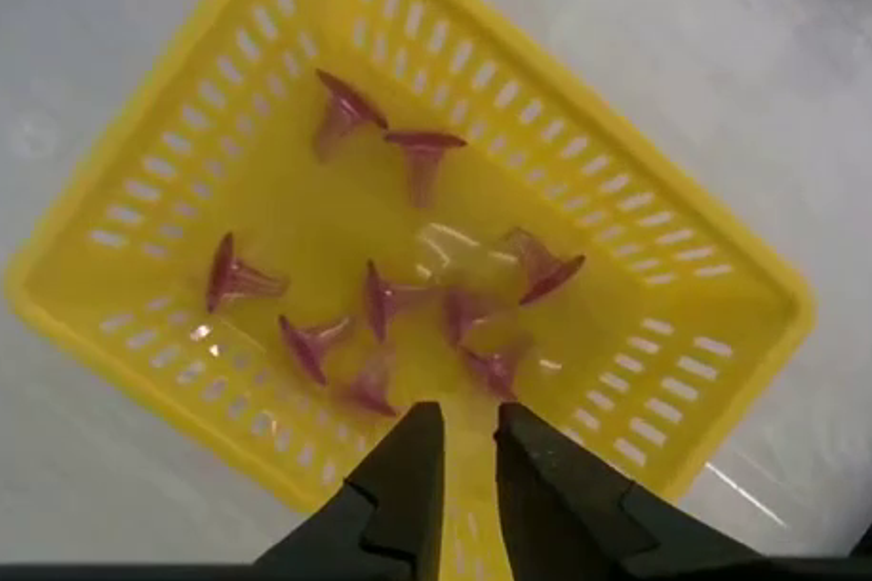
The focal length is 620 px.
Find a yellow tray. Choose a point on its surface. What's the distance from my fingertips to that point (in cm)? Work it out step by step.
Where the fingertips would meet: at (483, 439), depth: about 10.9 cm
Yellow tray: at (713, 280), depth: about 16.4 cm
Ahead = object depth - fingertip depth = 16.4 - 10.9 = 5.5 cm
Right of the fingertips: about 6.7 cm
Down from the fingertips: about -3.3 cm
Distance = sqrt(ahead^2 + right^2 + down^2) = sqrt(5.5^2 + 6.7^2 + (-3.3)^2) = 9.3 cm
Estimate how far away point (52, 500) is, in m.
0.19
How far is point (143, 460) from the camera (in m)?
0.19
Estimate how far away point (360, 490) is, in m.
0.07
